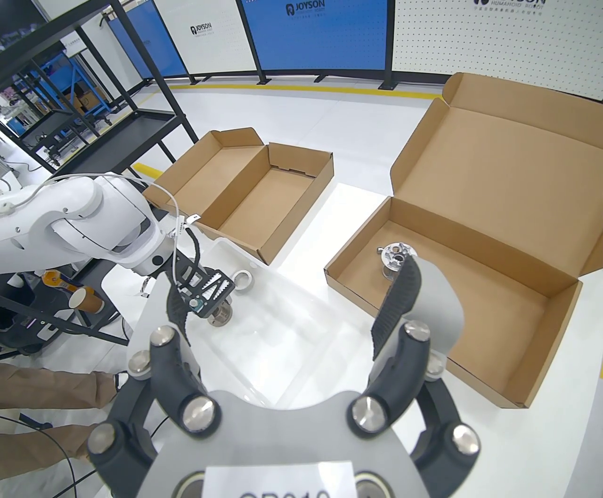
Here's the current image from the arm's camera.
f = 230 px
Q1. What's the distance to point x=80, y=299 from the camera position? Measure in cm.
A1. 83.8 centimeters.

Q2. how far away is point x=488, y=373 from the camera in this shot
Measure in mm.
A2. 312 millimeters.

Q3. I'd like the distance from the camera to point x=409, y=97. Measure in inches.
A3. 60.7 inches.

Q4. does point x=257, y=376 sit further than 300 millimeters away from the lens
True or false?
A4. True.

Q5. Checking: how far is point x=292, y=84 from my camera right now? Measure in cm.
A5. 206.9 centimeters.

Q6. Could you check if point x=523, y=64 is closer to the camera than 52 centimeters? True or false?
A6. False.

